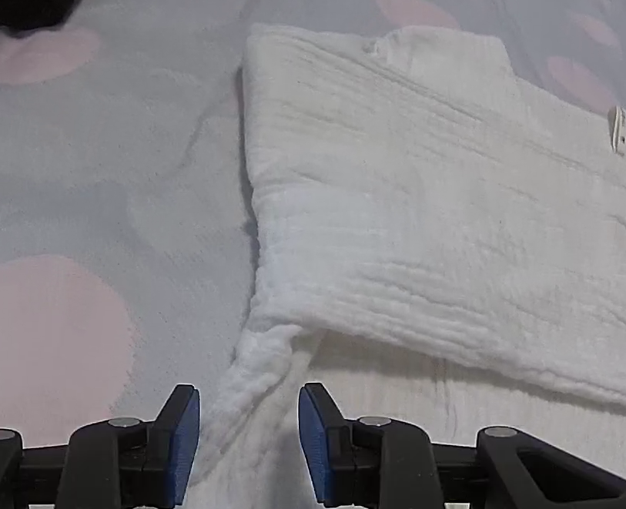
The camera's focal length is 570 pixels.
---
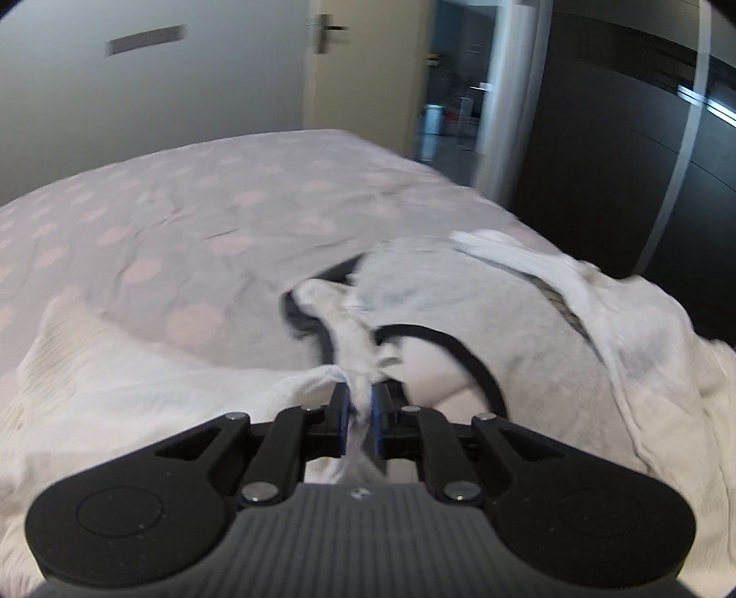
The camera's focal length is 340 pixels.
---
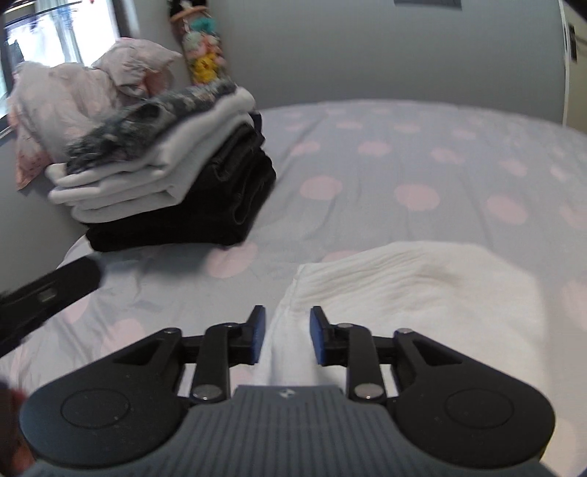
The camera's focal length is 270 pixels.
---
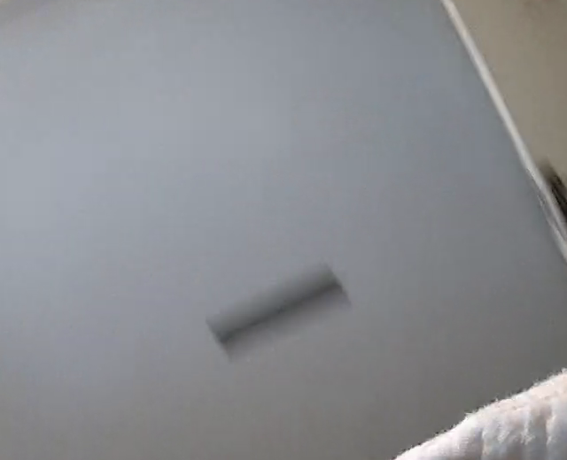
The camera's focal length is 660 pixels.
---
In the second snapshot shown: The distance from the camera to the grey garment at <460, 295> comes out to 27.4 centimeters.
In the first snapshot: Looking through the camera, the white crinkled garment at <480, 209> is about 25.6 centimeters away.
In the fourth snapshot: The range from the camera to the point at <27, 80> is 202.4 centimeters.
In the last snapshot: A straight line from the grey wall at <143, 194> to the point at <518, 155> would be 119.9 centimeters long.
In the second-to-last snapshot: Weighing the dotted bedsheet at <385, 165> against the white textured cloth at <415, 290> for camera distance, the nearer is the white textured cloth.
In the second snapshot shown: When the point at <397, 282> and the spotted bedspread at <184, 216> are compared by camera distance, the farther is the spotted bedspread at <184, 216>.
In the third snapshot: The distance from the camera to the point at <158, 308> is 30.0 centimeters.
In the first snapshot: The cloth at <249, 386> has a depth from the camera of 17.2 centimeters.
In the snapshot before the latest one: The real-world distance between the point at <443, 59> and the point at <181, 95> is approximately 159.1 centimeters.
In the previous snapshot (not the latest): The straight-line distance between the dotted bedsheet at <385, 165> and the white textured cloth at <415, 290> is 30.0 centimeters.
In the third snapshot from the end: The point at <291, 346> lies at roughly 35.6 centimeters from the camera.
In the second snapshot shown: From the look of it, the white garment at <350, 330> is 32.7 centimeters from the camera.
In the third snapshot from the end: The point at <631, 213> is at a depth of 103.5 centimeters.
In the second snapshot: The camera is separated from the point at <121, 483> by 4.9 centimeters.
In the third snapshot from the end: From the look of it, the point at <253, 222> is 56.0 centimeters from the camera.
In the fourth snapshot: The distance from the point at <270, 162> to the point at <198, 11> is 57.8 centimeters.
